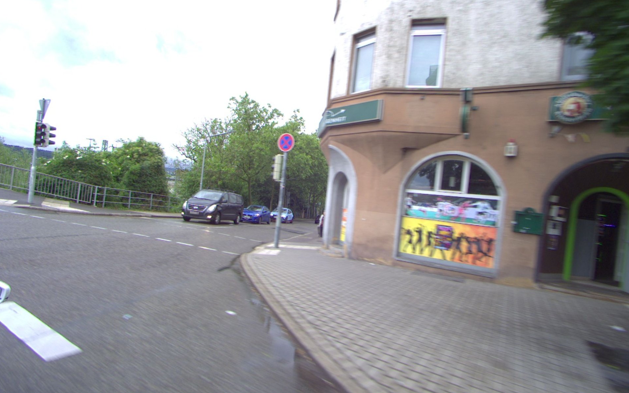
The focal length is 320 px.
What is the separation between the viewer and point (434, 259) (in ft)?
27.1

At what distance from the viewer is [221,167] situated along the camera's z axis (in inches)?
977

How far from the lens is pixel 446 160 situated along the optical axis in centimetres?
834

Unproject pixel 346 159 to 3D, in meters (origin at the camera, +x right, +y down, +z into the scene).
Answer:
(0.95, -1.04, 9.54)

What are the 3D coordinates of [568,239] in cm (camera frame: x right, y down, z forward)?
(586, 96, 745)

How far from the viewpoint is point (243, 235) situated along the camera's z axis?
14400 mm

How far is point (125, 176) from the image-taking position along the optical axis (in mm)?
19890

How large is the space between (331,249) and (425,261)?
2.99m

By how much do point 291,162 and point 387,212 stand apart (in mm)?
27053

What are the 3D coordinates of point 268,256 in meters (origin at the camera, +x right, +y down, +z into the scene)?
(-1.22, 1.54, 8.58)

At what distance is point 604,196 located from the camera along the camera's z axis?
26.7ft

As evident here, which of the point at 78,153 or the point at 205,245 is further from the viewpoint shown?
the point at 78,153

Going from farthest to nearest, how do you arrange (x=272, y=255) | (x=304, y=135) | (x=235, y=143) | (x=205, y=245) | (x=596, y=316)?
(x=304, y=135)
(x=235, y=143)
(x=205, y=245)
(x=272, y=255)
(x=596, y=316)

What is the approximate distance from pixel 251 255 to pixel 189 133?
3572 cm

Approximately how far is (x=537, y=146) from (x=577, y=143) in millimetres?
683

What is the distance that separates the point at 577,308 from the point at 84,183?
778 inches

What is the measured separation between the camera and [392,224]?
8700 mm

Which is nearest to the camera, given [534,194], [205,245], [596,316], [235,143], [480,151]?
[596,316]

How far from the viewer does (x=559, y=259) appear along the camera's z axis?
741 cm

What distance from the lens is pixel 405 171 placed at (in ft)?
28.2

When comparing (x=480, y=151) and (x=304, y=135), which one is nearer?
(x=480, y=151)

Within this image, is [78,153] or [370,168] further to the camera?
[78,153]

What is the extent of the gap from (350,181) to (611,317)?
20.4 feet
